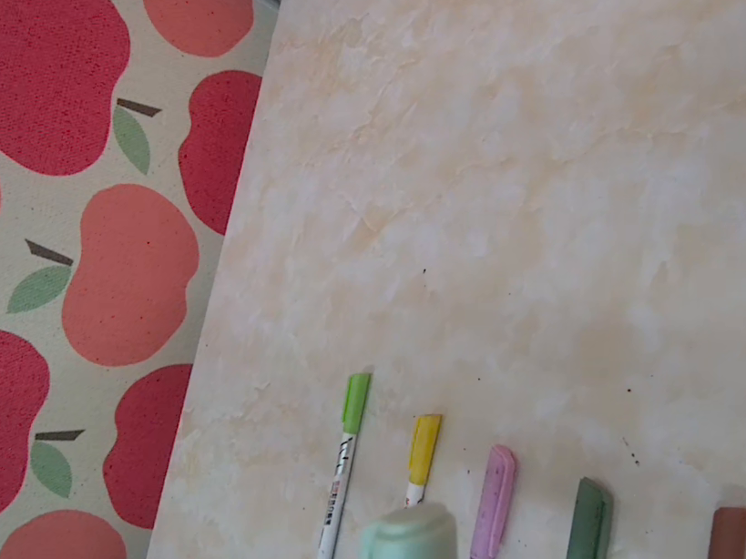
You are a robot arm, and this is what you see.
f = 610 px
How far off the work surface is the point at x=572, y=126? 0.0 centimeters.
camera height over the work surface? 28.0 centimeters.
